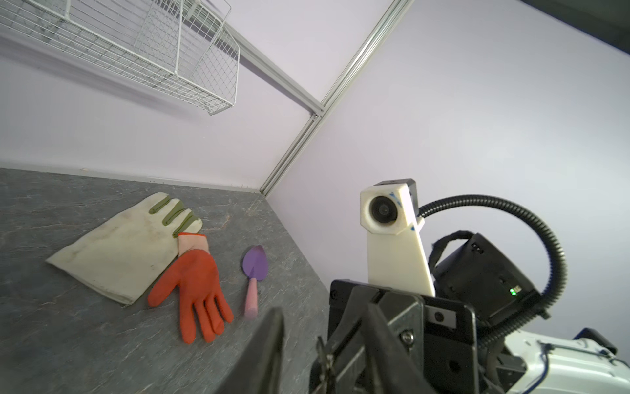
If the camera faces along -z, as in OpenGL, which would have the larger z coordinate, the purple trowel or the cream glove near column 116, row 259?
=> The cream glove.
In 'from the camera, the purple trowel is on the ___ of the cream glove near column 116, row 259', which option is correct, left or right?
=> Right.
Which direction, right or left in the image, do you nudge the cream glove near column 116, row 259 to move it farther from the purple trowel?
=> Left.
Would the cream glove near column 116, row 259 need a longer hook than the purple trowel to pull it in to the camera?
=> No.
